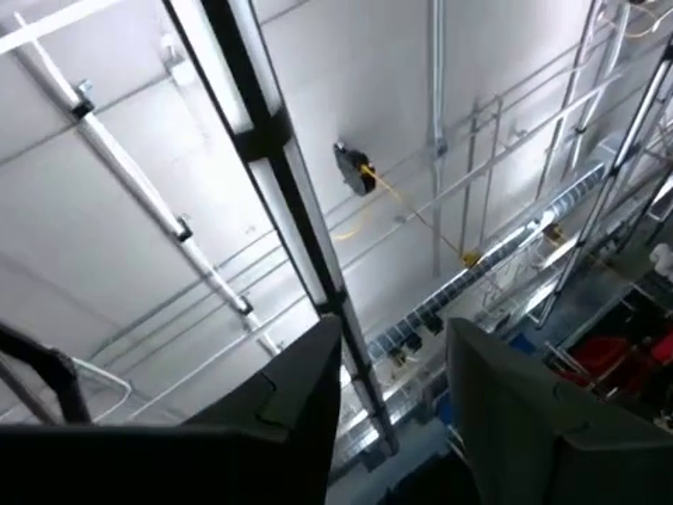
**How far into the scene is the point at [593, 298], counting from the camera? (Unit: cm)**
381

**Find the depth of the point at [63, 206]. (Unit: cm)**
153

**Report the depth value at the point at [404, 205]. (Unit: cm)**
256

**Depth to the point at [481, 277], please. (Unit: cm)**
361

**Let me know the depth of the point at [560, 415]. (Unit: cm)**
6

